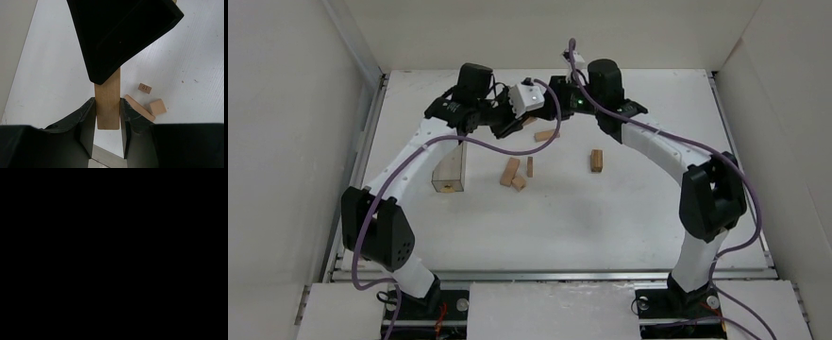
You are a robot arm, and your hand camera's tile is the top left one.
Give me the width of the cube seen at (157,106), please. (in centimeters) It's about 3.0 cm across.
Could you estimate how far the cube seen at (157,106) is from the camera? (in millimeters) It's roughly 304 mm from the lens.
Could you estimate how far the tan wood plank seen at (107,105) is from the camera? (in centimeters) Somewhere near 13.9 cm.
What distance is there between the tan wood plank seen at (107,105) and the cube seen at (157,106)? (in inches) They're about 7.8 in apart.
